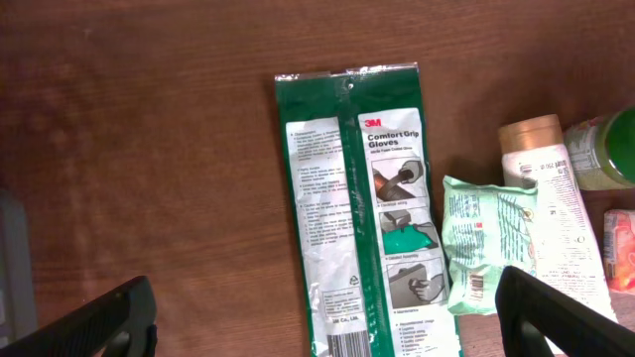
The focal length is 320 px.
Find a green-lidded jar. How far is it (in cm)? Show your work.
Location: (600, 139)
Opposite edges: (599, 117), (599, 189)
Size in pixels = 189 - 117 = 72 px
Real size: about 6.4 cm
Distance = focal length * real size / size in pixels = 320 * 6.4 / 72 = 28.4 cm
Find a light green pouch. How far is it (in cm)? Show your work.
Location: (488, 211)
Opposite edges: (487, 313), (490, 185)
Size in pixels = sqrt((490 - 487)^2 + (313 - 185)^2) = 128 px
Real size: about 11.4 cm
Distance = focal length * real size / size in pixels = 320 * 11.4 / 128 = 28.5 cm
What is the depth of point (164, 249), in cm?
30.5
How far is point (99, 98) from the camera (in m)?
0.320
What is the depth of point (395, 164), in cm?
30.1
